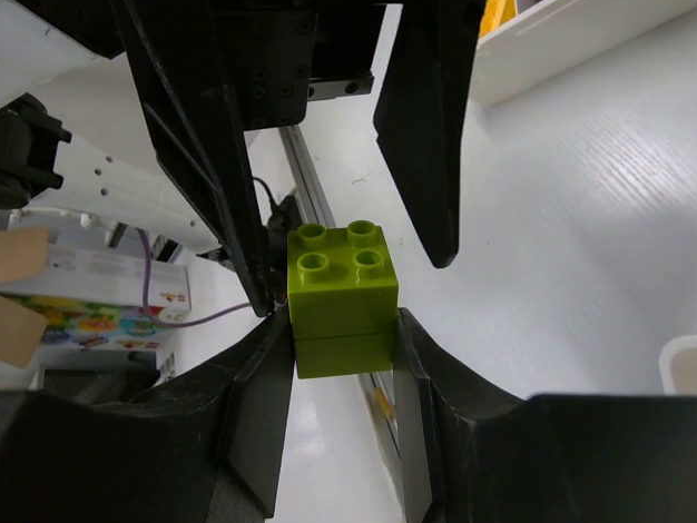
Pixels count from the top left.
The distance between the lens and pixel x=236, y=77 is 15.4cm.
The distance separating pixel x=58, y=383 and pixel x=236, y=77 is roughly 282.4cm.
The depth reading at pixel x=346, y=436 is 51.2cm.
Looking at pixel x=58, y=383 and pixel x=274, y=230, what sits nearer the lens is pixel x=274, y=230.
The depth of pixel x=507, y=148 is 42.2cm.
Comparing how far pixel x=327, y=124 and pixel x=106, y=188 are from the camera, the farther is pixel x=327, y=124.
